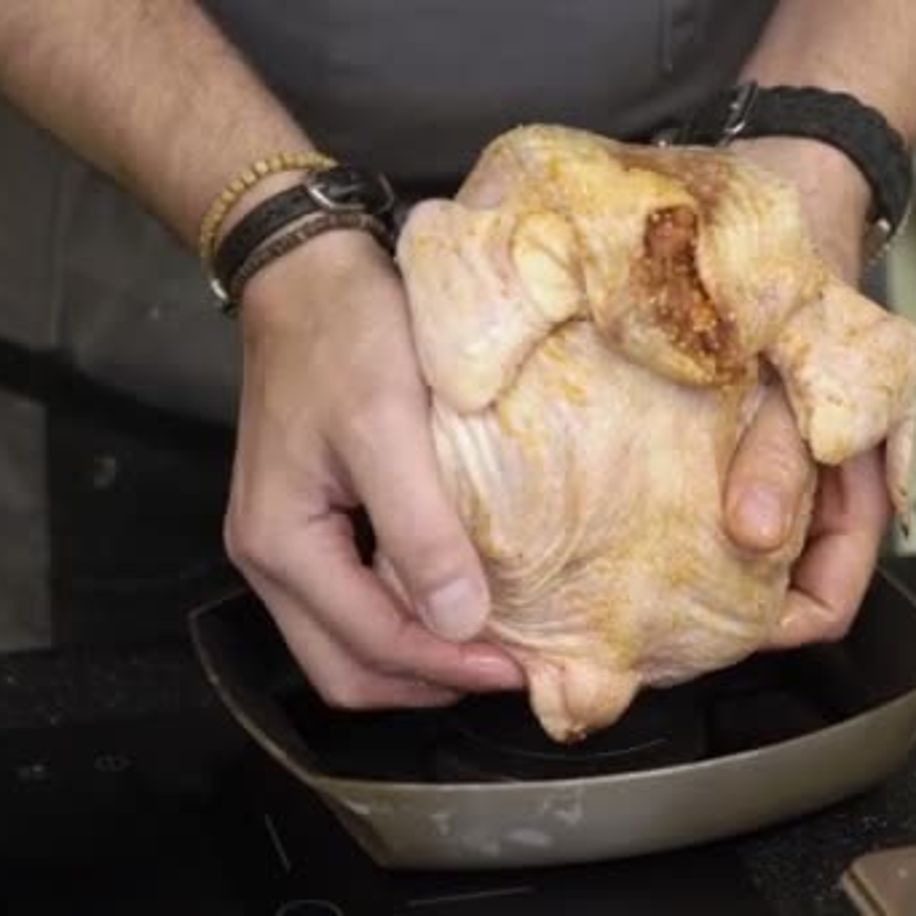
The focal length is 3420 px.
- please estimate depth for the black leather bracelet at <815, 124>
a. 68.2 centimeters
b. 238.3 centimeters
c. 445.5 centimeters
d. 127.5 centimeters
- d
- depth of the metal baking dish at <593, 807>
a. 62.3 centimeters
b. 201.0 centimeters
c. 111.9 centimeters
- c
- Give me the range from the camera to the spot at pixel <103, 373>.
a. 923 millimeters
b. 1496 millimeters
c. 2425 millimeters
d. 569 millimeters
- b
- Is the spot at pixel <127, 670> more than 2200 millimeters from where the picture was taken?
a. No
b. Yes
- a
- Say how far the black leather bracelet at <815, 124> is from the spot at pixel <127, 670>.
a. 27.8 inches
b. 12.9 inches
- b
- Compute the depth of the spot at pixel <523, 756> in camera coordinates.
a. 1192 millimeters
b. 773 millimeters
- a
